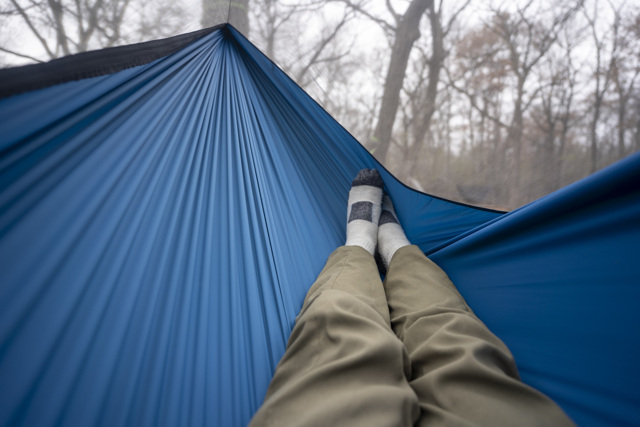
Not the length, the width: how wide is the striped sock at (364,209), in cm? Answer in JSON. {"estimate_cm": 9.3}
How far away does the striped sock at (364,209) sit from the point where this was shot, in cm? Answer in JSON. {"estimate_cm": 97.4}
